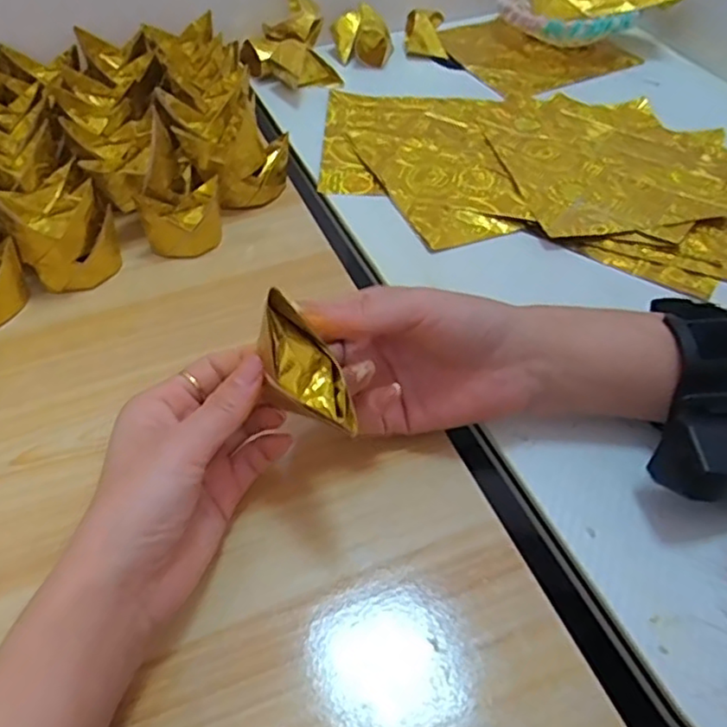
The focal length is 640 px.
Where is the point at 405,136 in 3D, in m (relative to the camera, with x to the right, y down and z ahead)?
(0.031, -0.175, 0.498)

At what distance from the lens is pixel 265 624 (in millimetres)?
277

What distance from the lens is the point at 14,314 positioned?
381 millimetres

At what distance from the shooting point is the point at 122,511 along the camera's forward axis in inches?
8.95

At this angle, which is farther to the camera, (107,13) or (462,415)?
(107,13)

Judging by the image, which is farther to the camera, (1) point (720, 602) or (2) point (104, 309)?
(2) point (104, 309)

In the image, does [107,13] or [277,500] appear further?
[107,13]

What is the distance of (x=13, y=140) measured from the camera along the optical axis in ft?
1.377

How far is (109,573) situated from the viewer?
219mm

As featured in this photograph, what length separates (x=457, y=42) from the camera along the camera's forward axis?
0.606 metres

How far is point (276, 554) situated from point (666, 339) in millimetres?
207

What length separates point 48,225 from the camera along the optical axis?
37.5 centimetres

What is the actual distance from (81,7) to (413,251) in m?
0.423

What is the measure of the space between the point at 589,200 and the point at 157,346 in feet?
0.998

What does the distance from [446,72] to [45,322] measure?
1.355ft

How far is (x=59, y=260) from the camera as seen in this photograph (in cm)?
37.5

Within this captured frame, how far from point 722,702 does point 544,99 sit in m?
0.450

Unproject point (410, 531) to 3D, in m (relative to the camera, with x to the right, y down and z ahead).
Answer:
(0.021, 0.080, 0.308)

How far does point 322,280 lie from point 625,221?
203mm

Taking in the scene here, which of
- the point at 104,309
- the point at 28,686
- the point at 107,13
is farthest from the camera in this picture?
the point at 107,13

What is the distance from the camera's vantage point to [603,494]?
31.7 cm

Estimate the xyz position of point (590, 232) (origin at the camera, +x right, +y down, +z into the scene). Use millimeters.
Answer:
(146, -85, 431)

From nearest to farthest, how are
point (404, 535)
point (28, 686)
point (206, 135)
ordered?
1. point (28, 686)
2. point (404, 535)
3. point (206, 135)
